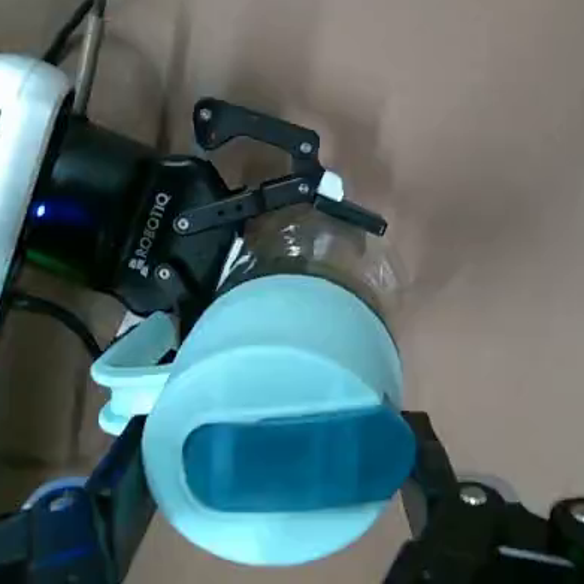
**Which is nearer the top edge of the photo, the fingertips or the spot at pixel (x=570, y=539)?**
The fingertips.

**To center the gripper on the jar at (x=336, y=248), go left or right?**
Right.

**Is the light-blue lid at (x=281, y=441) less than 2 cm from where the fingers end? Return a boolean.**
False

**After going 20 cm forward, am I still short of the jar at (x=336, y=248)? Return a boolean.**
False

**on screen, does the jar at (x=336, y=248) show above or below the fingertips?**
Above.

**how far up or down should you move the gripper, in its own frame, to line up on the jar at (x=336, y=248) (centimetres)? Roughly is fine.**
Up 3 cm.

